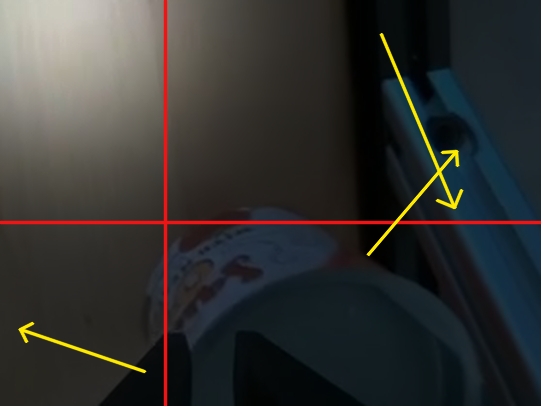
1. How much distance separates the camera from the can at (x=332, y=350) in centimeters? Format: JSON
{"value_cm": 13.3}
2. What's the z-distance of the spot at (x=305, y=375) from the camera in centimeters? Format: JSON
{"value_cm": 8.8}
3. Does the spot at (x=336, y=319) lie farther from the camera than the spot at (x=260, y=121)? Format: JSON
{"value": false}
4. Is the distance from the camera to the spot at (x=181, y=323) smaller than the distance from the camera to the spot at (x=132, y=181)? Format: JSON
{"value": true}
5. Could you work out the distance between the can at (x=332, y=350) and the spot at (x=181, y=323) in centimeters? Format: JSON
{"value_cm": 3.2}
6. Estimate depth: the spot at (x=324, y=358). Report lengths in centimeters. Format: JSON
{"value_cm": 13.3}
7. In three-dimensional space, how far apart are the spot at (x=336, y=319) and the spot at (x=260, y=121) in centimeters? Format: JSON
{"value_cm": 6.1}
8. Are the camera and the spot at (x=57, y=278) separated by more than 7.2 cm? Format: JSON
{"value": true}
